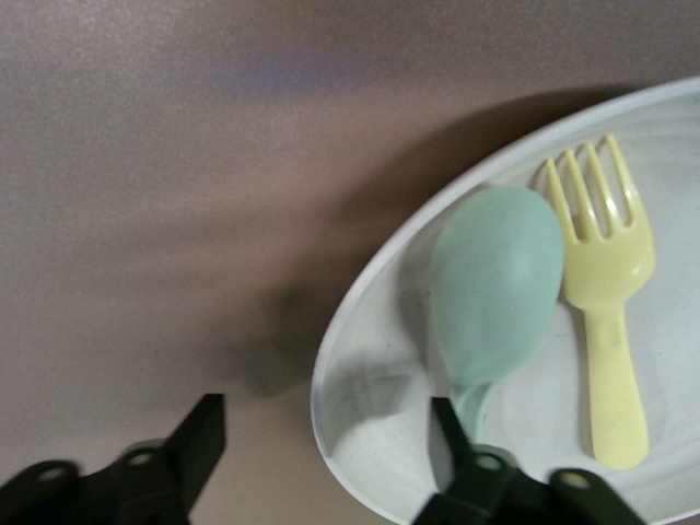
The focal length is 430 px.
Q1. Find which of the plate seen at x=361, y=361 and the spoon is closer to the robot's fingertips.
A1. That's the plate.

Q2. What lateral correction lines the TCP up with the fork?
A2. Around 88 mm to the right.

